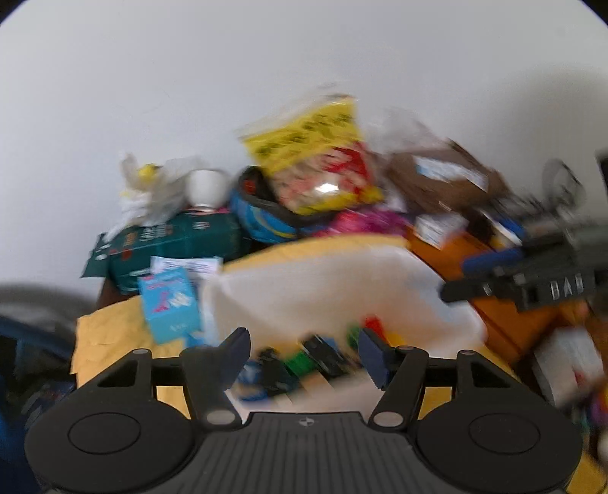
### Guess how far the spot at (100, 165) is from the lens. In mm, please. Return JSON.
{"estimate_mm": 495}

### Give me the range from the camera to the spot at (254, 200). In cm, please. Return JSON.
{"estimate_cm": 53}

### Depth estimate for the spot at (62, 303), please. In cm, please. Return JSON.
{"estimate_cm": 61}

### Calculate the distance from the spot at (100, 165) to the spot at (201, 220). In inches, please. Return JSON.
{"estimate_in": 12}

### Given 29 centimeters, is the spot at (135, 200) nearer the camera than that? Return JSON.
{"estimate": false}

